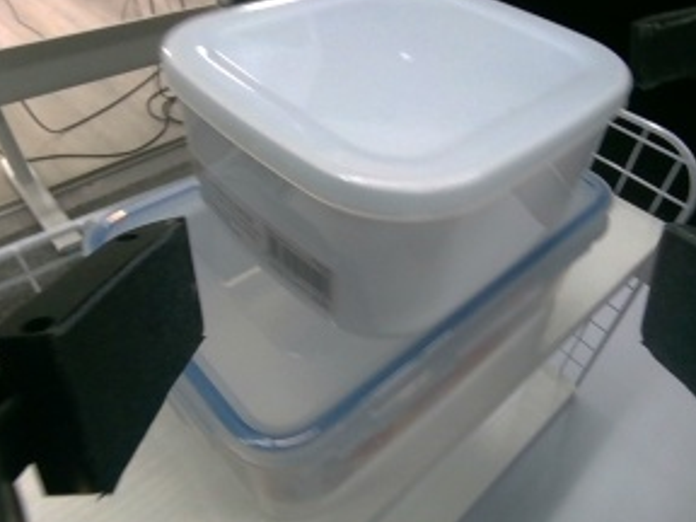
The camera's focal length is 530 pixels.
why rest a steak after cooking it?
Resting lets the juices settle back into the meat so less runs out when you cut it.

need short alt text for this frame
Stacked plastic food-storage-style containers seen between two black gripper fingers.

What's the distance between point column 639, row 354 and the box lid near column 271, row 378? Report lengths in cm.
~45.7 cm.

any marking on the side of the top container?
Yes, there's a greyish printed label on its side.

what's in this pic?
Two lidded plastic containers are stacked on a light surface beside white wire racks, with black gripper fingers at the left and right edges and some cables on the floor behind.

